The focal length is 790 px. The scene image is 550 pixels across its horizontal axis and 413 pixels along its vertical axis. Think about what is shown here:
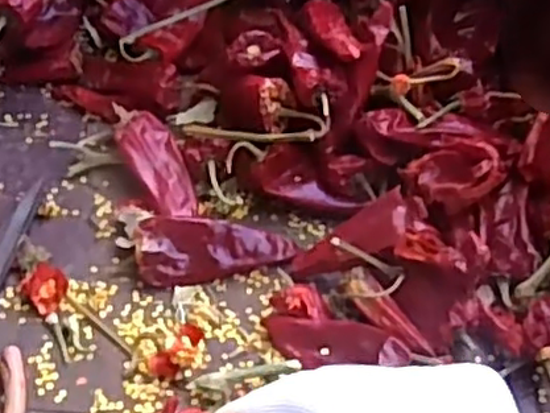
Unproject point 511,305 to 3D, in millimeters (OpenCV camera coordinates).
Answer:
(127, 53, 423)

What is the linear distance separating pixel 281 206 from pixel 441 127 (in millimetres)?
105

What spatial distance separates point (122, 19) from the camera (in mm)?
544

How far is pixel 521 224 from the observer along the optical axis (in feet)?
1.496

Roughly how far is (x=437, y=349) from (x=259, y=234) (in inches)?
4.59

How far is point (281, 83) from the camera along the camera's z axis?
18.19 inches

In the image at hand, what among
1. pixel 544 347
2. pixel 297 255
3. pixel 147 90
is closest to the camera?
pixel 544 347

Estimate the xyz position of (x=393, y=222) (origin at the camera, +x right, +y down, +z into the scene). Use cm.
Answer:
(6.4, 0.9, 42.5)

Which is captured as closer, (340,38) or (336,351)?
(336,351)

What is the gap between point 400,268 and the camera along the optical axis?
0.422m

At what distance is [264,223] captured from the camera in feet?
1.539

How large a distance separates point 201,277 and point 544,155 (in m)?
0.215

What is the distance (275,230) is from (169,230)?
0.065m

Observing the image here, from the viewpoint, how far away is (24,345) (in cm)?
41.2

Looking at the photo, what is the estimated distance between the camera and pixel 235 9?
1.870 ft

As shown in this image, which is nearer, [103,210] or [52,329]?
[52,329]

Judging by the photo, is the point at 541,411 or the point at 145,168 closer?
the point at 541,411

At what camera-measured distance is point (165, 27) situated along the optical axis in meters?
0.539

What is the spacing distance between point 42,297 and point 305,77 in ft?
0.612

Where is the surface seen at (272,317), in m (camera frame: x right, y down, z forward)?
(-0.001, 0.058, 0.417)

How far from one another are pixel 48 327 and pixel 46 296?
0.017 m

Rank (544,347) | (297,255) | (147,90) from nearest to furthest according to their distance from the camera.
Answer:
(544,347)
(297,255)
(147,90)

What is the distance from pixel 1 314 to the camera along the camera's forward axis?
42.4 cm
